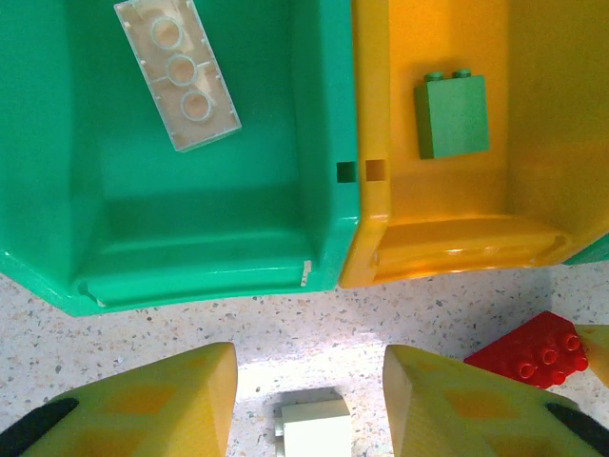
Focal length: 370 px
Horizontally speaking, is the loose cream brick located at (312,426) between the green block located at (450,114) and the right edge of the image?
No.

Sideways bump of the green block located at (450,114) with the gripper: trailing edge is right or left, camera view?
Left.

